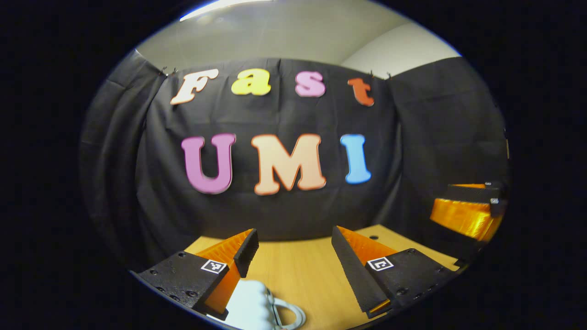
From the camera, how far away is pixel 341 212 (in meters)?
0.75

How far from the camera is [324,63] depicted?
2.508 ft

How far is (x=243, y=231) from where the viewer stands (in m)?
0.68

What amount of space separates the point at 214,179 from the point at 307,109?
0.62m

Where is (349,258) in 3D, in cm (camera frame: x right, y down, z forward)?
(3.9, 7.1, 7.9)

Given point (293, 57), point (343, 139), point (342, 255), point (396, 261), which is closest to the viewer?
point (396, 261)

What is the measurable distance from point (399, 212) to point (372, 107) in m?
0.81

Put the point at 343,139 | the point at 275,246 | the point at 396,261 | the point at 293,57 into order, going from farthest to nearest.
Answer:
the point at 293,57, the point at 343,139, the point at 275,246, the point at 396,261

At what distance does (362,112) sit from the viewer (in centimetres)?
79.9

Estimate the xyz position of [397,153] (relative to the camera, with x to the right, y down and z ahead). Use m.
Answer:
(0.684, -0.109, 0.781)

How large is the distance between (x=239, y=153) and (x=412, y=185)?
1.02 m

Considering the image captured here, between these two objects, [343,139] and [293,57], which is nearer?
[343,139]

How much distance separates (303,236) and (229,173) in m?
0.54

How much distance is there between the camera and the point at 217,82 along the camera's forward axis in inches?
24.93

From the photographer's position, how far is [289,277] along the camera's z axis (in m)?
0.39

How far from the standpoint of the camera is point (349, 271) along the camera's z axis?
0.07 metres

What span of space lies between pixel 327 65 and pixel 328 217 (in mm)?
1119

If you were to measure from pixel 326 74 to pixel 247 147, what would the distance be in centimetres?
74.0

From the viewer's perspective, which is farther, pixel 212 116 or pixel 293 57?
pixel 293 57

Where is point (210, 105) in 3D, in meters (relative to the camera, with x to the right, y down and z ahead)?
(-0.442, -0.377, 0.625)

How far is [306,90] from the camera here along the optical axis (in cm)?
73.6

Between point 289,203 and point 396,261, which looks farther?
point 289,203

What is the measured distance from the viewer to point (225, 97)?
64.2cm
